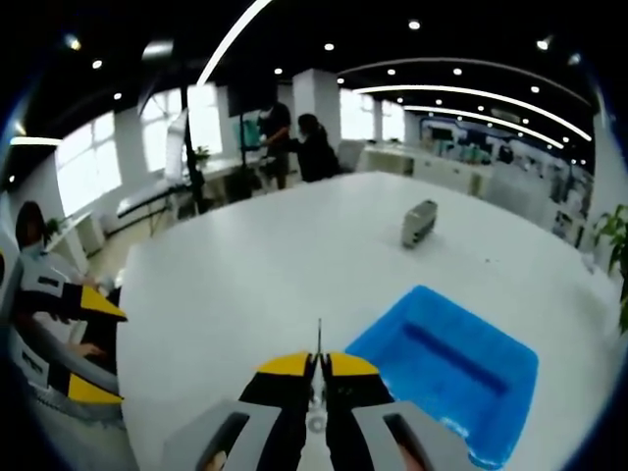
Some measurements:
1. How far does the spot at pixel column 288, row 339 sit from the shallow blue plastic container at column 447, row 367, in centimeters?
17.8
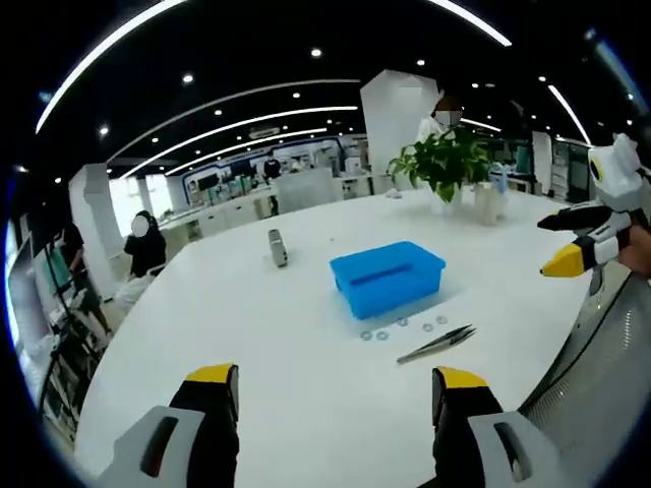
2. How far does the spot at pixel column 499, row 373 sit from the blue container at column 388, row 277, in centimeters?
27.1
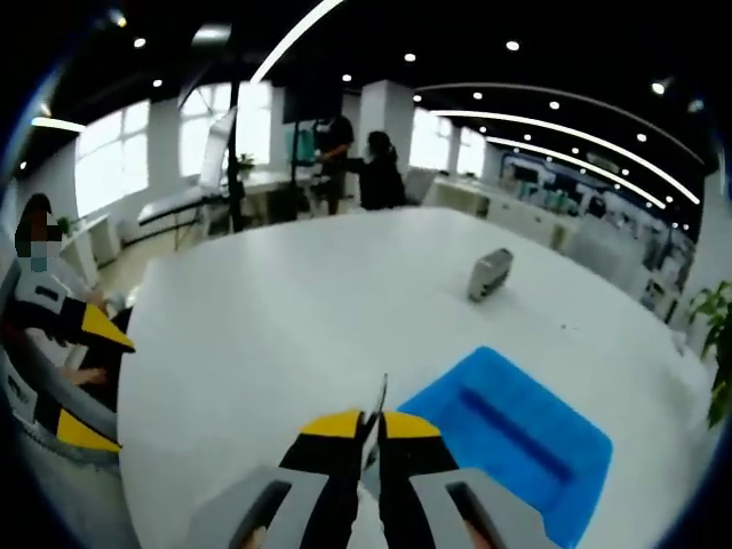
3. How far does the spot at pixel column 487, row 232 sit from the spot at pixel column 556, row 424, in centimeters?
75.0
